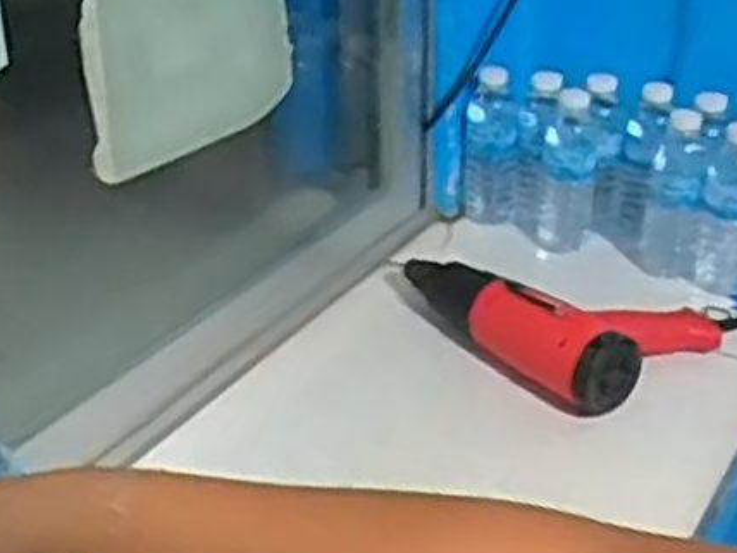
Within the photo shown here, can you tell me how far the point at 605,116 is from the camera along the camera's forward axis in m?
1.199

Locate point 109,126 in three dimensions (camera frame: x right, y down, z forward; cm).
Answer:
(-18.7, -10.9, 86.8)

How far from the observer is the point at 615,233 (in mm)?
1218

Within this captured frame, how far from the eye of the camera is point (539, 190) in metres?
1.245

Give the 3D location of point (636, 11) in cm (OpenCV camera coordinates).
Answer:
(29.0, -28.6, 124.3)

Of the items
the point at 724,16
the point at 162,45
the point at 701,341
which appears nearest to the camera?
the point at 162,45

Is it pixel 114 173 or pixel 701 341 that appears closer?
pixel 114 173

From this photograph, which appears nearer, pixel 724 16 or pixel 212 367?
pixel 212 367

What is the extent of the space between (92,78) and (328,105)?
0.476 meters

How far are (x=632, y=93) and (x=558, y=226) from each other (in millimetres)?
198

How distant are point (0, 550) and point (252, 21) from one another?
1.905 feet

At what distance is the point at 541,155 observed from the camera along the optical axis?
47.71 inches

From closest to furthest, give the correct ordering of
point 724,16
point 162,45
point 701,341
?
1. point 162,45
2. point 701,341
3. point 724,16

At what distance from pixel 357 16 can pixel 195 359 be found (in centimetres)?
42.8

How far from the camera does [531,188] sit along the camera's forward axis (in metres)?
1.252

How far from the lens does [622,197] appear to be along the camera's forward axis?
1.193 metres

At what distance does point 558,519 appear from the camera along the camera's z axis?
41.3 centimetres

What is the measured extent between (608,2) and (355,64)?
11.29 inches

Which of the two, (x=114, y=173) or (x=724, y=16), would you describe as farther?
(x=724, y=16)

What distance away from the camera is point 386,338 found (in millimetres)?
1104

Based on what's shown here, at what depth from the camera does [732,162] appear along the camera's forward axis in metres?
1.117

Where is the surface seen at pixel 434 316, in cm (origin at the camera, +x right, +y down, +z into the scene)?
(6.5, 3.8, 113.3)

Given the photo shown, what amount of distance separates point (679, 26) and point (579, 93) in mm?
152
